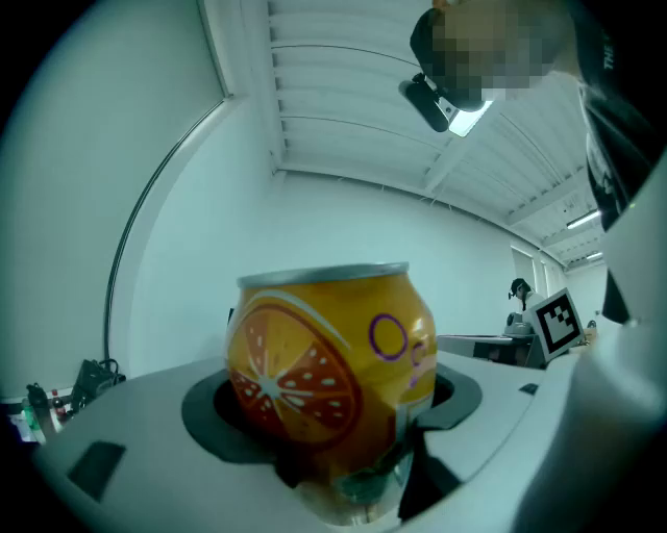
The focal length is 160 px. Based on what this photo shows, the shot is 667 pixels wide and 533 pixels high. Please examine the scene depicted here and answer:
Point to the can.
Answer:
(327, 364)

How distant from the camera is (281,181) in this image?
1.756 metres

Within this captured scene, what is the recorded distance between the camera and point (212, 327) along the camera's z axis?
1023 mm

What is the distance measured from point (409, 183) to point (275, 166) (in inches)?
67.44

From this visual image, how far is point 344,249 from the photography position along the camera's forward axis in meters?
1.686

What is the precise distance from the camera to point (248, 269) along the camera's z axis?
153.5 cm

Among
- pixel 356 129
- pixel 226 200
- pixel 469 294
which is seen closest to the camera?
pixel 226 200

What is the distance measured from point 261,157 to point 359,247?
143.7cm

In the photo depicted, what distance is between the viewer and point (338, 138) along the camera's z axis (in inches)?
58.15

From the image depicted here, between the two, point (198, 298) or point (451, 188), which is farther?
point (451, 188)

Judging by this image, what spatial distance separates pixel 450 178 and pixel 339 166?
1.492 m

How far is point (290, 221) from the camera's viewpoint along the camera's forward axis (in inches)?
66.71

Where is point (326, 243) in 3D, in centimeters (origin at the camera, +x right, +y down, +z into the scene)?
(-8.8, -26.4, 168.1)

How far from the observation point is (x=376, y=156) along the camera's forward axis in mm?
1634

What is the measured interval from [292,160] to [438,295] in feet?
7.993

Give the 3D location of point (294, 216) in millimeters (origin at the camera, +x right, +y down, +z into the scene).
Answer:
(-460, -587, 1712)

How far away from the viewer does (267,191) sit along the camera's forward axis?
66.95 inches
